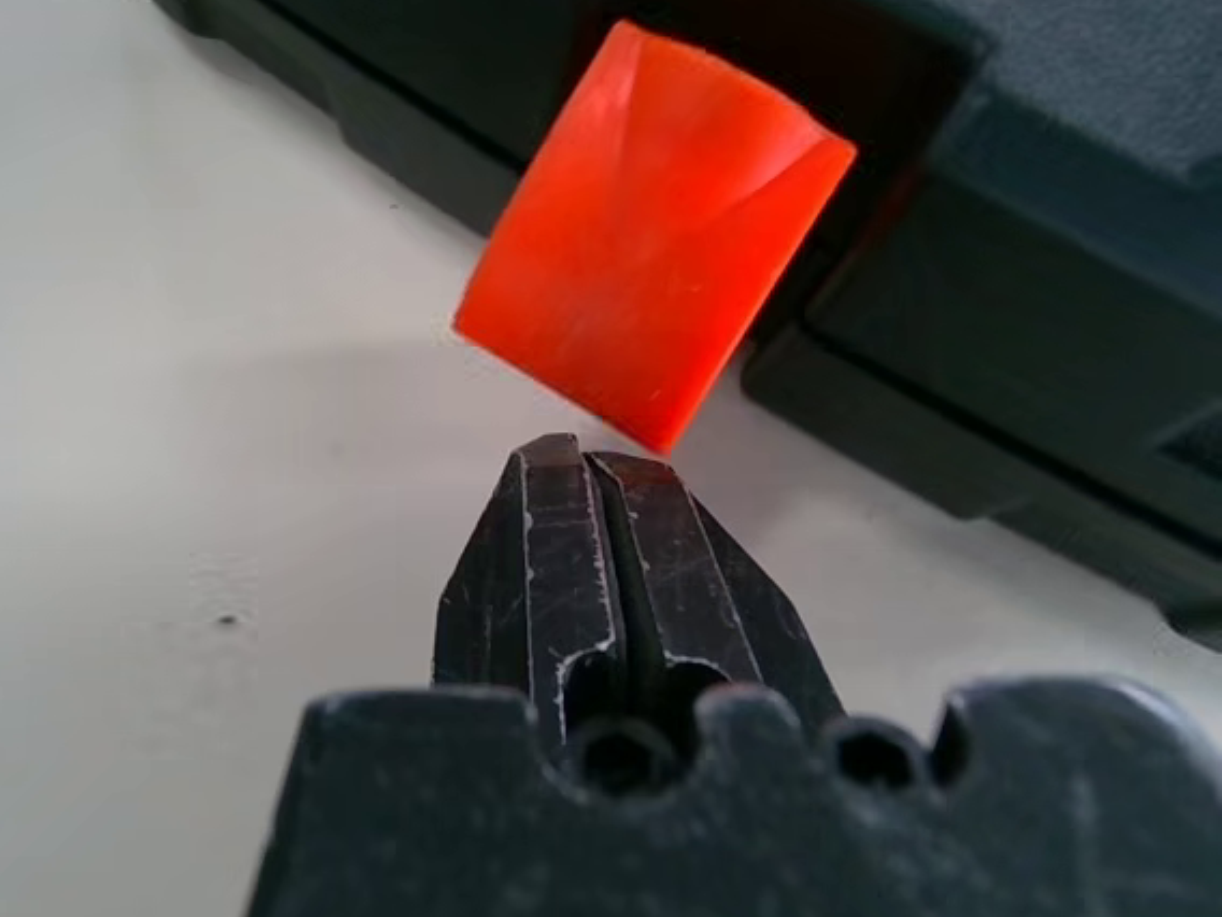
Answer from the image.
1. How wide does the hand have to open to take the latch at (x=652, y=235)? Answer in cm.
2.6 centimetres
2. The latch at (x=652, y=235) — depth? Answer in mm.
78 millimetres
